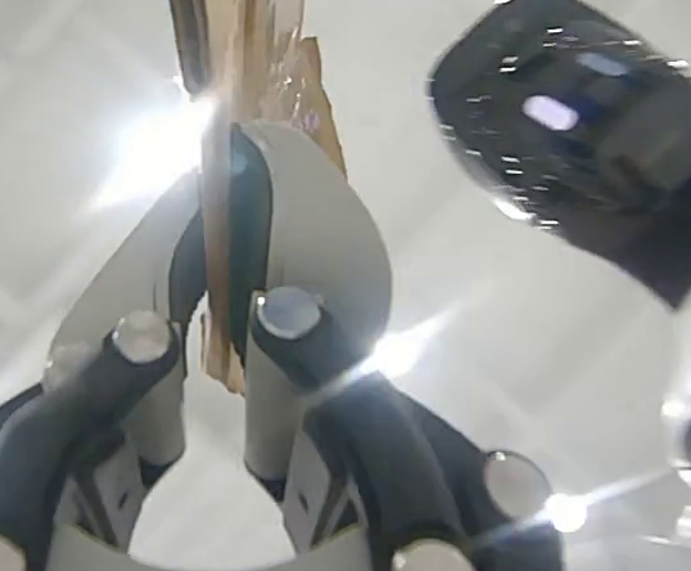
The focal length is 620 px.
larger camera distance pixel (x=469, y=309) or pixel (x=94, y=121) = pixel (x=469, y=309)
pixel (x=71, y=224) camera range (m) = 3.9
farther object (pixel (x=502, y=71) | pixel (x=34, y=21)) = pixel (x=34, y=21)
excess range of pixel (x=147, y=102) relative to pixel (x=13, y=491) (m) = 3.7
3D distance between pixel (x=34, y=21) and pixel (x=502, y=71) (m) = 3.9
